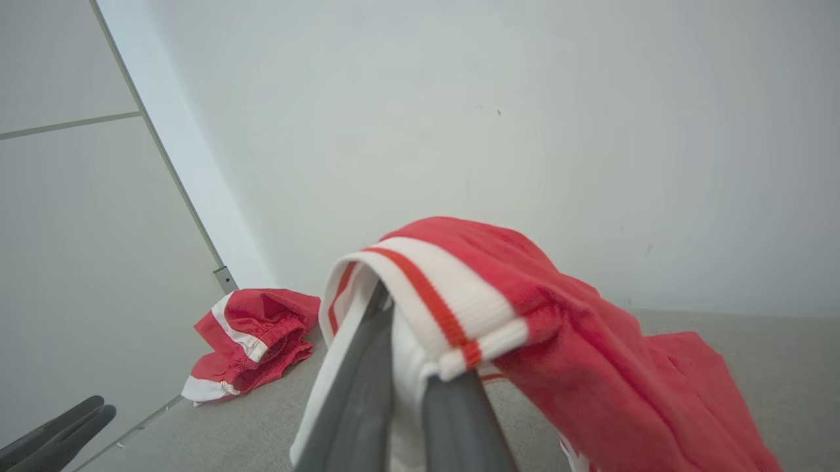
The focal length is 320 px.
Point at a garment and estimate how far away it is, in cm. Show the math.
Position in the image: (254, 326)
Endpoints: (243, 392), (260, 289)
Size in the image = sqrt((260 - 243)**2 + (392 - 289)**2) = 104 px
Real size ~ 13.4 cm
Depth = focal length * real size / size in the image = 320 * 13.4 / 104 = 41.2 cm
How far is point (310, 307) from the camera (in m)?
0.472
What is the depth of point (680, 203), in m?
0.425
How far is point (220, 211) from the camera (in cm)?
108.9
